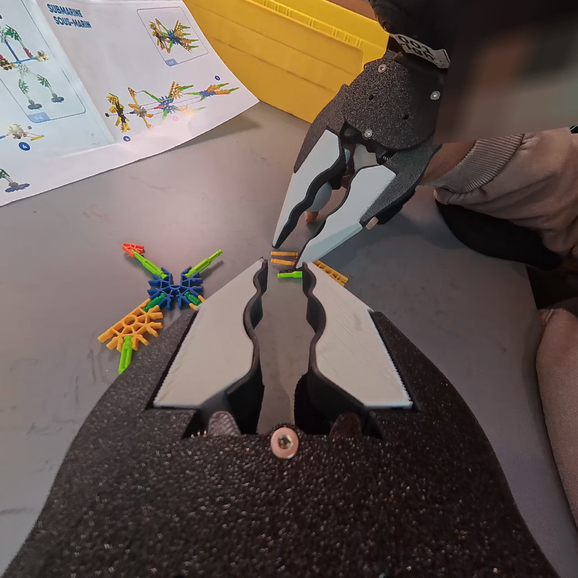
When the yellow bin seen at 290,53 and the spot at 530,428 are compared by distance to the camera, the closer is the spot at 530,428.
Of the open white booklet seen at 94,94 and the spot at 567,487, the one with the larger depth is the open white booklet seen at 94,94.
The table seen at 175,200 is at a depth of 23.5 centimeters.
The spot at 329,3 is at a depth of 41.3 centimeters.
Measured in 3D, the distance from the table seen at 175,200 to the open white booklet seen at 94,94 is 13.6 centimeters.
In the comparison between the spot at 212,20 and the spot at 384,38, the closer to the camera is the spot at 212,20.
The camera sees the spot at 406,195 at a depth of 17.4 centimeters.
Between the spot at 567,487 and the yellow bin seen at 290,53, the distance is 50.9 centimeters.
